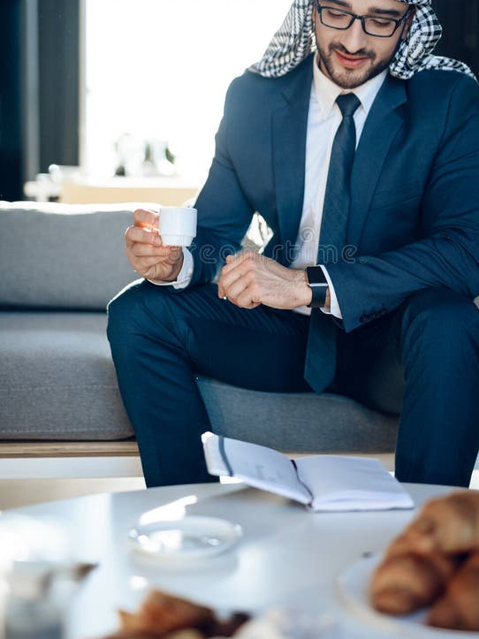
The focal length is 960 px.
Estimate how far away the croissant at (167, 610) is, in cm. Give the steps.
Opposite edges: (120, 629), (214, 611)
Actual size ≈ 6.5 cm
Size in the image = √((214 − 120)² + (629 − 611)²) = 96 px
Distance from the camera = focal length × actual size / size in the image = 960 × 6.5 / 96 = 65.0 cm
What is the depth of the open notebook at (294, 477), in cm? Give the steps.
Opposite edges: (206, 462), (410, 496)
Actual size ≈ 21.6 cm
Size in the image = √((410 − 206)² + (496 − 462)²) = 207 px
Distance from the camera = focal length × actual size / size in the image = 960 × 21.6 / 207 = 100.2 cm
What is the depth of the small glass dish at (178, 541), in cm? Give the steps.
Opposite edges: (130, 543), (241, 533)
Actual size ≈ 9.9 cm
Size in the image = √((241 − 130)² + (543 − 533)²) = 111 px
Distance from the camera = focal length × actual size / size in the image = 960 × 9.9 / 111 = 85.6 cm
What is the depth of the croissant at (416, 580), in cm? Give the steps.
Opposite edges: (370, 583), (447, 583)
Actual size ≈ 5.6 cm
Size in the image = 447 − 370 = 77 px
Distance from the camera = focal length × actual size / size in the image = 960 × 5.6 / 77 = 69.8 cm
